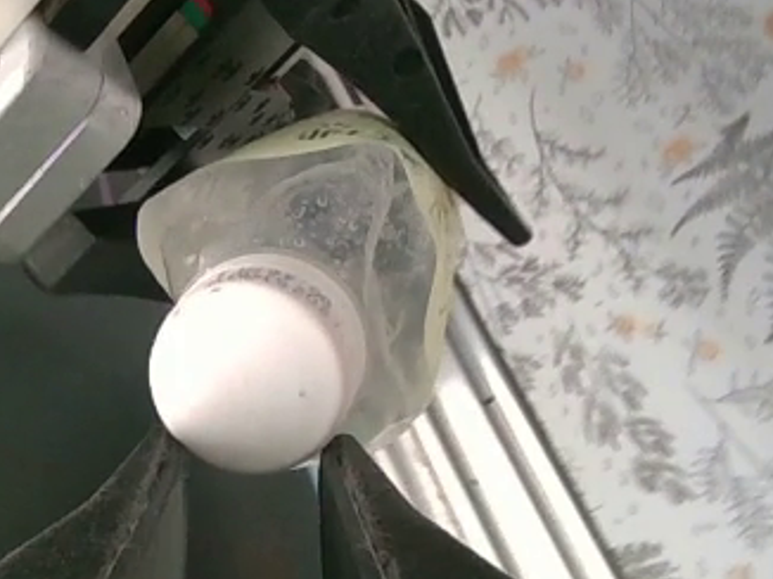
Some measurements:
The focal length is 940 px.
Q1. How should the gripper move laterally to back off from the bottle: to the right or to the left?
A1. Left

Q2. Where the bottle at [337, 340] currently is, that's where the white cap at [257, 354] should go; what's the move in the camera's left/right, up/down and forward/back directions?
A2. 0.5 in to the right, 0.1 in up, 0.2 in forward

